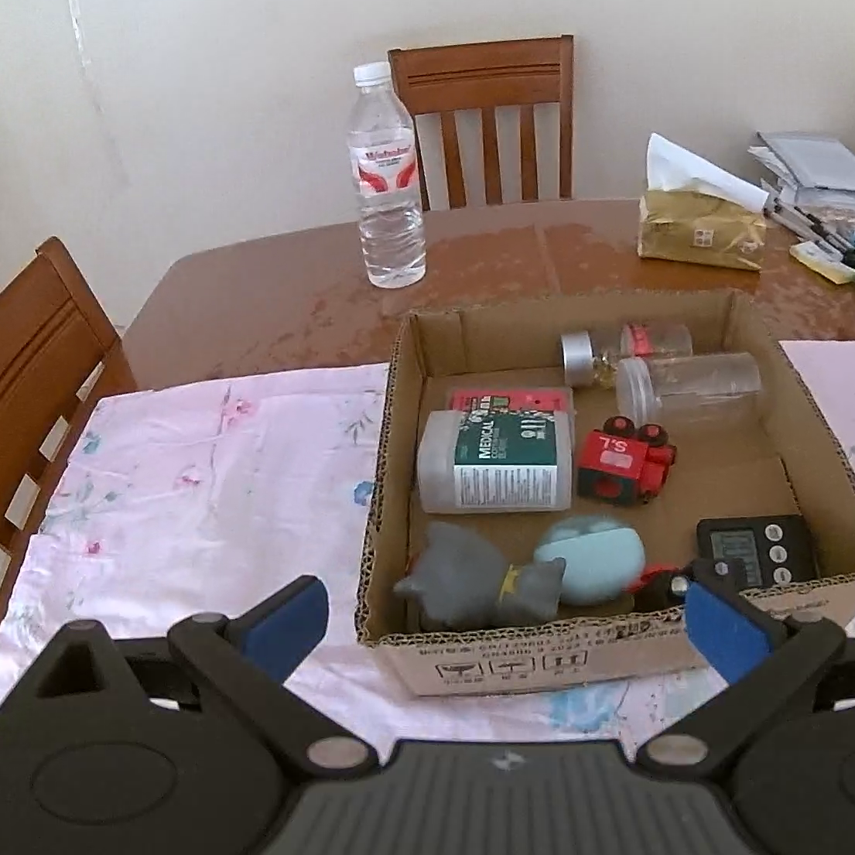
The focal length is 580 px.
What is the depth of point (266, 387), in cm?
44.4
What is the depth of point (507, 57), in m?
0.993
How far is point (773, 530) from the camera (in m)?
0.304
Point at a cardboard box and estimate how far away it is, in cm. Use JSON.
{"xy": [782, 462], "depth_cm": 34.5}
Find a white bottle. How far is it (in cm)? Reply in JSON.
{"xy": [382, 159], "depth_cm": 44.6}
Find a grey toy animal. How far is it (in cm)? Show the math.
Position in the image: (464, 584)
Edges: (414, 566), (556, 612)
Size in pixels = √((556 − 414)² + (612 − 566)²) = 149 px
Actual size ≈ 6.7 cm
Depth = focal length × actual size / size in pixels = 580 × 6.7 / 149 = 26.1 cm
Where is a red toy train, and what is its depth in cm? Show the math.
Position in the image: (623, 462)
Edges: (616, 504), (634, 425)
Size in pixels = √((634 − 616)² + (504 − 425)²) = 81 px
Actual size ≈ 4.9 cm
Depth = focal length × actual size / size in pixels = 580 × 4.9 / 81 = 35.1 cm
